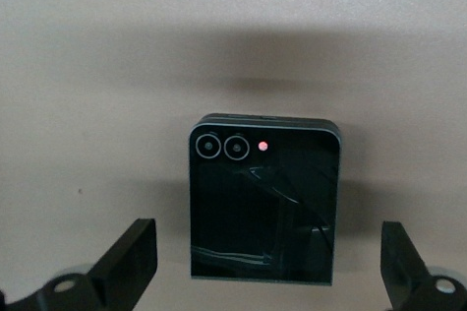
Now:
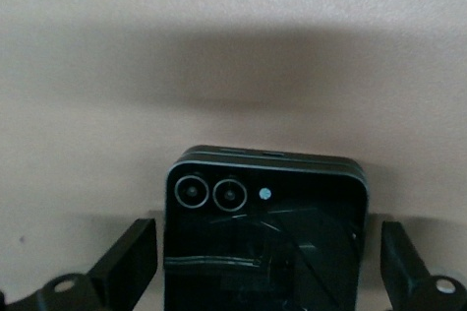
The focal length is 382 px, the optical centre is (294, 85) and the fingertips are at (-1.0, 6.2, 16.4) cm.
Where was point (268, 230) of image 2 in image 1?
[266, 173]
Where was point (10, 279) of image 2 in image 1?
[72, 224]
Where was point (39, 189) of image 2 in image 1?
[91, 152]
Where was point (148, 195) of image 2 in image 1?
[175, 153]
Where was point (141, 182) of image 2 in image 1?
[169, 142]
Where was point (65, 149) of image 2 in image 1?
[110, 119]
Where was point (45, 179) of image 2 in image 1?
[96, 144]
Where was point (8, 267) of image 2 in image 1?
[71, 216]
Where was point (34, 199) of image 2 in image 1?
[88, 160]
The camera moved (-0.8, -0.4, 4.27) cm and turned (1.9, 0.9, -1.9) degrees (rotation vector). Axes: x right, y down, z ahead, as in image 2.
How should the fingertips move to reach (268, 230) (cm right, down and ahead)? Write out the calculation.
In image 1: (266, 173)
Lens distortion: small
Corrected for the turn = (266, 173) rotated by (-1.9, -0.9, 1.9) degrees = (257, 185)
Shift in y = 185 - 230 = -45 px
Pixels from centre = 185 - 85 = 100 px
Depth = (focal length * move down - pixels from centre * move ahead) / shift = (382 * (-0.4) - 100 * 4.27) / (-45) = (-152.8 - 427) / (-45) = -579.8 / (-45) = 12.9 cm
Right of the camera = (x - centre x) * depth / focal length = (268 - 294) * 12.9 / 382 = -0.9 cm
Down from the camera = (y - centre y) * depth / focal length = (230 - 85) * 12.9 / 382 = 4.9 cm
Offset = (right, down, depth) - fingertips = (-0.9, 4.9, 12.9) - (-1.0, 6.2, 16.4) = (0.1, -1.3, -3.5) cm
Between the fingers? maybe
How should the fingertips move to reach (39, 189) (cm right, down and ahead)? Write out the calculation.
In image 1: (91, 152)
Lens distortion: small
Corrected for the turn = (91, 152) rotated by (-1.9, -0.9, 1.9) degrees = (80, 159)
Shift in x = 80 - 39 = 41 px
Pixels from centre = 80 - 294 = -214 px
Depth = (focal length * move right - pixels from centre * move ahead) / shift = (382 * (-0.8) - (-214) * 4.27) / 41 = (-305.6 - (-913.78)) / 41 = 608.18 / 41 = 14.8 cm
Right of the camera = (x - centre x) * depth / focal length = (39 - 294) * 14.8 / 382 = -9.9 cm
Down from the camera = (y - centre y) * depth / focal length = (189 - 85) * 14.8 / 382 = 4.0 cm
Offset = (right, down, depth) - fingertips = (-9.9, 4.0, 14.8) - (-1.0, 6.2, 16.4) = (-8.9, -2.2, -1.6) cm
Between the fingers? no
